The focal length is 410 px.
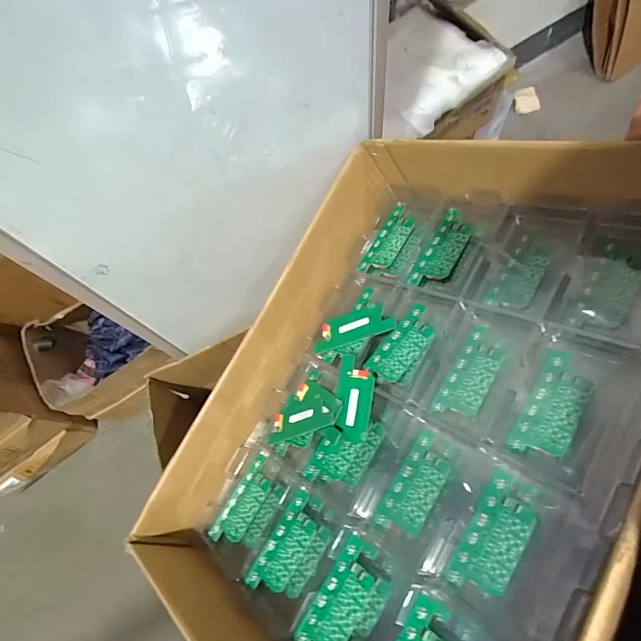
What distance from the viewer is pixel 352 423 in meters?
0.554

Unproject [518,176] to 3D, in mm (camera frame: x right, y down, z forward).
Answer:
(249, -182, 512)

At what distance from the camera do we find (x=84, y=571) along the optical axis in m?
1.180

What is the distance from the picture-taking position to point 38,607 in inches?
45.46

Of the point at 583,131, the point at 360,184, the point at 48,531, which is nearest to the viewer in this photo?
the point at 360,184

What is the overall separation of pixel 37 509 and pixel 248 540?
0.977 meters

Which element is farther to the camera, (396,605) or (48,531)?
(48,531)

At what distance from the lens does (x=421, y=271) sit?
0.608 meters

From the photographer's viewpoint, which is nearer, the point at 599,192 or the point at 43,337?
the point at 599,192

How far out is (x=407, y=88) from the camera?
95.7cm

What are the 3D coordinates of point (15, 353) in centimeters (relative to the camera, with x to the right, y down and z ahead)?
(-85.1, 9.2, 113.2)

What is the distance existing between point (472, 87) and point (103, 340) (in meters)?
1.145

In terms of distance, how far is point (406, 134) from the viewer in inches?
36.87

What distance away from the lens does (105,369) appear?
1.082 metres

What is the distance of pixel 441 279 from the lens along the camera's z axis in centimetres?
59.4

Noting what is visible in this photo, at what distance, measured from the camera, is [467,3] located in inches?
50.72

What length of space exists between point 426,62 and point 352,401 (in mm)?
857

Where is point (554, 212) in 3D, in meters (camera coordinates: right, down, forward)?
(0.307, -0.141, 0.532)

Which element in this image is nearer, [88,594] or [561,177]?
[561,177]

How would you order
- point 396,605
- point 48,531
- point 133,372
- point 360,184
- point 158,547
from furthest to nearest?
1. point 48,531
2. point 133,372
3. point 360,184
4. point 158,547
5. point 396,605

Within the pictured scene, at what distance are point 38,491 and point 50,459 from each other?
5.01 inches

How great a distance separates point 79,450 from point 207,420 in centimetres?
88.0

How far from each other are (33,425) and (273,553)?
84.2 centimetres
